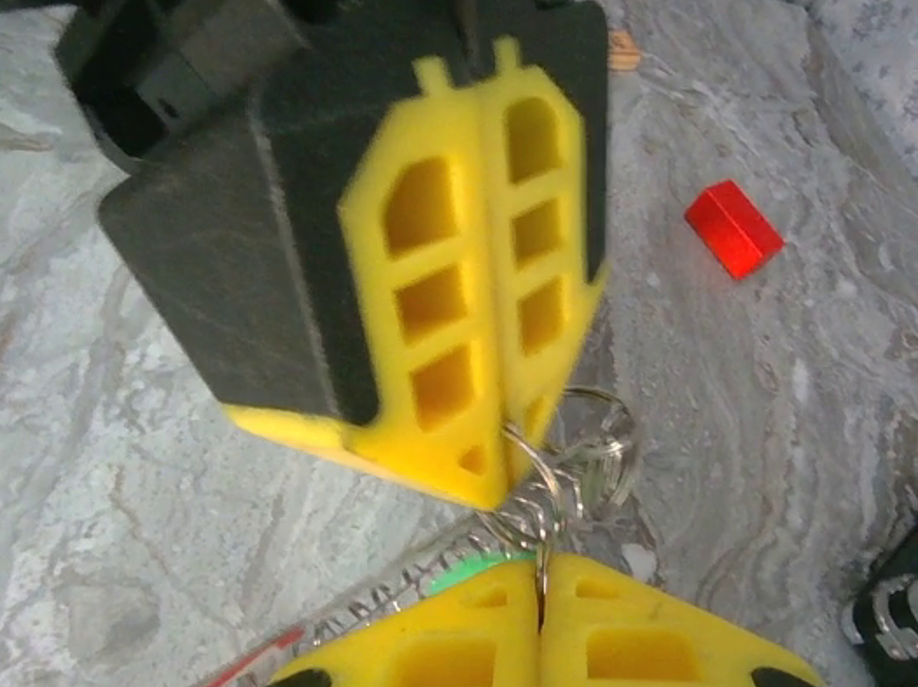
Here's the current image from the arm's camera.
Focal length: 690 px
How far does the hand need to go straight ahead to be even with the red key at <250, 668>? Answer: approximately 10.4 cm
With respect to the gripper, is the red key at <250, 668> located on the left or on the right? Answer: left
To aim straight at the red key at <250, 668>, how far up or down in the tool frame should the gripper travel? Answer: down: 14.4 cm
